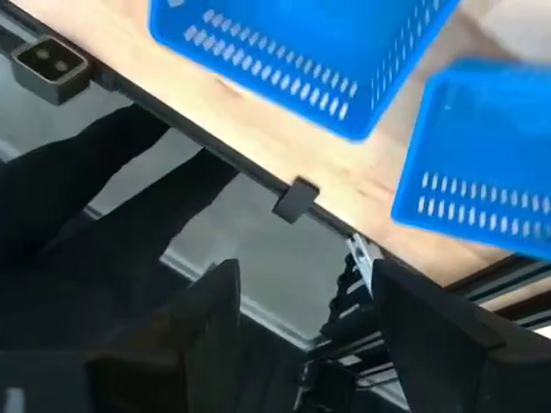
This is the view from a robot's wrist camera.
what depth is the spot at pixel (47,90) at
I need it in centimetres. Roughly is fine. -> Around 31cm
Let me know the depth of the spot at pixel (31,39). I need it in centimetres. Roughly is fine. -> Around 34cm
Which one's further back, the spot at pixel (543,25) or the spot at pixel (12,38)? -> The spot at pixel (12,38)
From this vantage point, how far off is the spot at pixel (312,213)? I need it in centimetres. Roughly is fine. -> Around 38cm
Of the spot at pixel (220,119) and the spot at pixel (522,185), which is a longer way from the camera? -> The spot at pixel (220,119)
How far apart are the spot at pixel (31,39) and the spot at pixel (47,90) in real space, point to point? I need it in centimetres. Roughly is fine. -> Around 6cm
